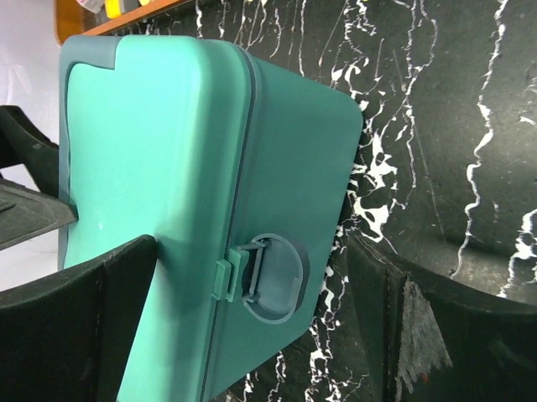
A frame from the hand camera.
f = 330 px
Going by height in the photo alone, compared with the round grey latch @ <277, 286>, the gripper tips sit higher.
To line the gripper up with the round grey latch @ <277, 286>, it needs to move 1.2 cm right.
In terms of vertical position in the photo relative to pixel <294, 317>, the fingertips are further up.
